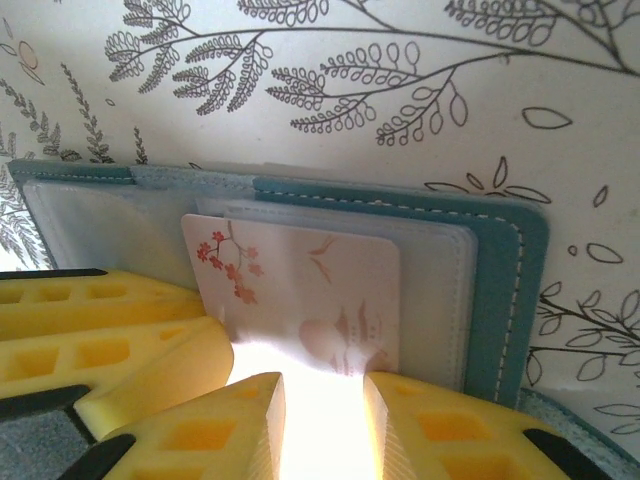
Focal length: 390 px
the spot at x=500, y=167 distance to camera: 63 mm
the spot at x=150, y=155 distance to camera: 104 mm
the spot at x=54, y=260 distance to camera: 153 mm
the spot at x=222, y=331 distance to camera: 102 mm
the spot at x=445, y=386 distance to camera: 85 mm
